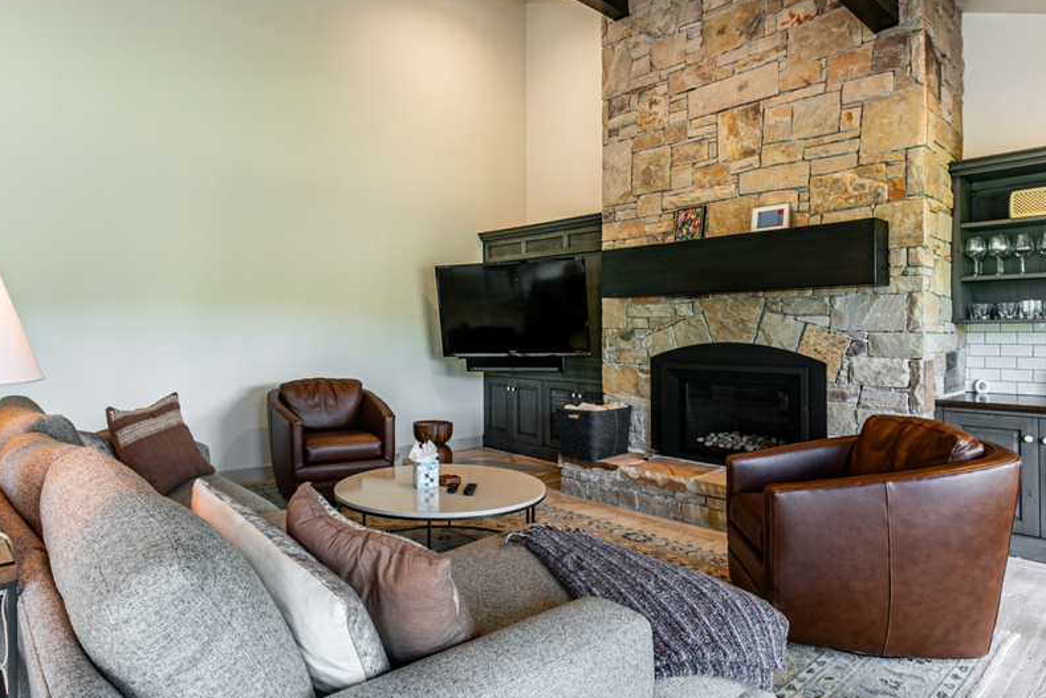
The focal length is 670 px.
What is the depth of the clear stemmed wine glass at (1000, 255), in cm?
363.3
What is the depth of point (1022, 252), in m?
3.604
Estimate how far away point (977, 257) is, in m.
3.711
